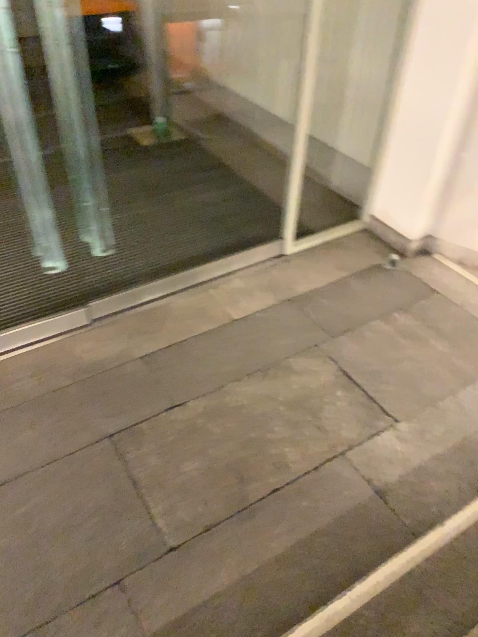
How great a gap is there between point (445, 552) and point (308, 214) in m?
2.43

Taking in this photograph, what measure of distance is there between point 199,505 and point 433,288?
1878 mm

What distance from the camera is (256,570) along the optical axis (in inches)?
69.7

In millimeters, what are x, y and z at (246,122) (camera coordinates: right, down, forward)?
(73, -1640, 4531)

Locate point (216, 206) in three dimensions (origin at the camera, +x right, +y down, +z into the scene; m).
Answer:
(-0.15, -0.74, 3.68)

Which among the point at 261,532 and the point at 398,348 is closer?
the point at 261,532

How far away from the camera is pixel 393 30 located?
304 centimetres

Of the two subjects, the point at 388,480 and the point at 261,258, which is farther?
the point at 261,258

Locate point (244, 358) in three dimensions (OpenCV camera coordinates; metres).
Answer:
(0.03, 0.23, 2.55)

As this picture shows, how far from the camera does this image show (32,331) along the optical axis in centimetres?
259

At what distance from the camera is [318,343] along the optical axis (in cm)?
265

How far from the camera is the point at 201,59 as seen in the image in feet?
14.8

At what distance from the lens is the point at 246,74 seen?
430 cm

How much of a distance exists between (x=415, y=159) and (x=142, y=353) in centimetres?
190

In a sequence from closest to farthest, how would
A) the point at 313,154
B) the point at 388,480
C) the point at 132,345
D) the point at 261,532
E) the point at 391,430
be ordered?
the point at 261,532
the point at 388,480
the point at 391,430
the point at 132,345
the point at 313,154

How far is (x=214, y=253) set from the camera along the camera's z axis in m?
3.24

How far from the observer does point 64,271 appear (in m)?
3.03

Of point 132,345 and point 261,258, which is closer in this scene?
point 132,345

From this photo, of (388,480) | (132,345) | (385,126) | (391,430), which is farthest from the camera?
(385,126)

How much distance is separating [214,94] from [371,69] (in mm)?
1878

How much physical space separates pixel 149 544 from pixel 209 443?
0.48 metres

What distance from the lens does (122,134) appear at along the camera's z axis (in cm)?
459

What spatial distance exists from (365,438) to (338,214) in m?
1.90
